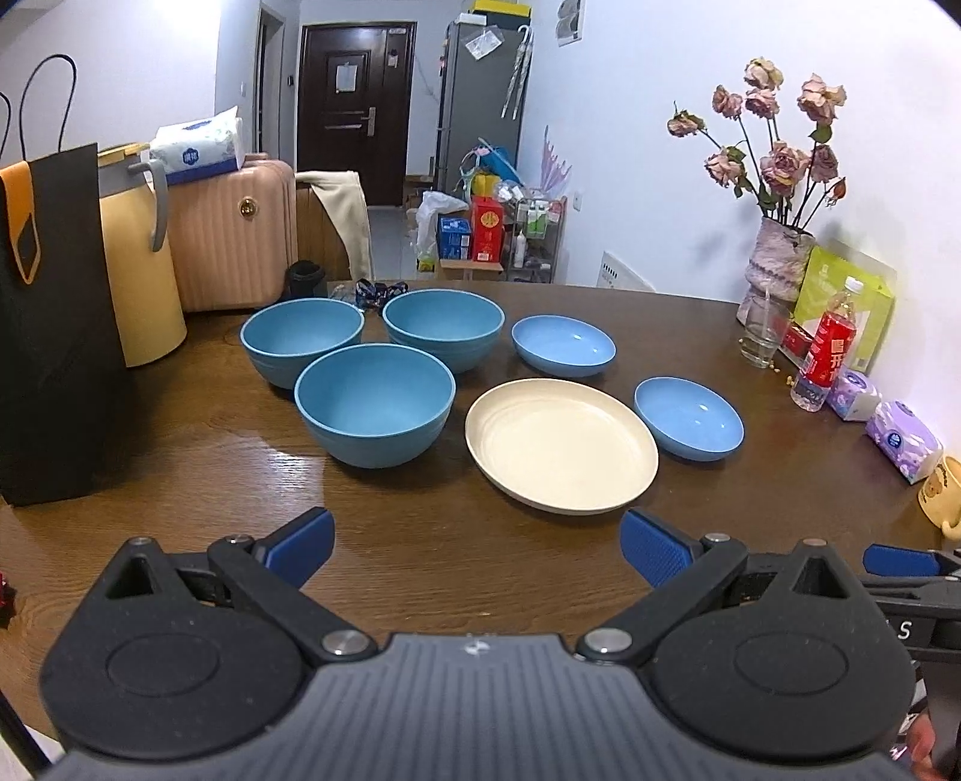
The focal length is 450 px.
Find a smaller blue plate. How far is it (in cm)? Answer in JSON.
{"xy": [558, 345], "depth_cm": 64.3}
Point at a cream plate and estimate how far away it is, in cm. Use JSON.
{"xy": [558, 446], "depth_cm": 46.7}
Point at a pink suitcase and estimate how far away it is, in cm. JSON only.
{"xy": [232, 223], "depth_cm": 56.8}
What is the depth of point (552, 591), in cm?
32.9
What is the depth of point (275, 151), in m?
3.494
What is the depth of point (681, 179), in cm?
117.4
